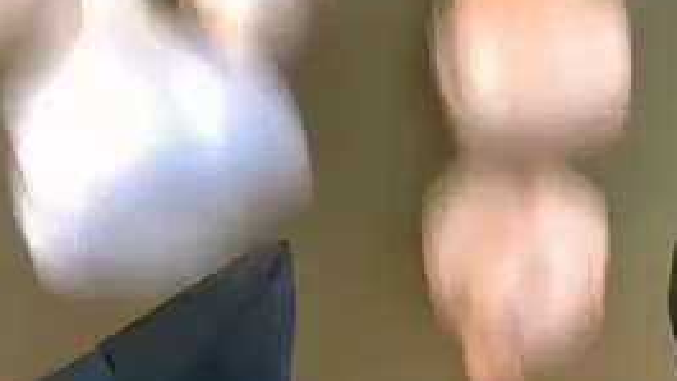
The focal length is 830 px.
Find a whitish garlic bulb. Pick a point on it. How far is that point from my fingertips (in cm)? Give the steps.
Where the fingertips would meet: pixel (484, 293), depth ~ 11.0 cm
Whitish garlic bulb: pixel (517, 233), depth ~ 18.5 cm
Forward = object depth - fingertip depth = 18.5 - 11.0 = 7.5 cm
Right of the fingertips ~ 1.4 cm
Down from the fingertips ~ 0.0 cm
Distance = sqrt(forward**2 + right**2 + down**2) = sqrt(7.5**2 + 1.4**2 + 0.0**2) = 7.6 cm
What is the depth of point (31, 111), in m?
0.150
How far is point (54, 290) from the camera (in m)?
0.194
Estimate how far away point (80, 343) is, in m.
0.198
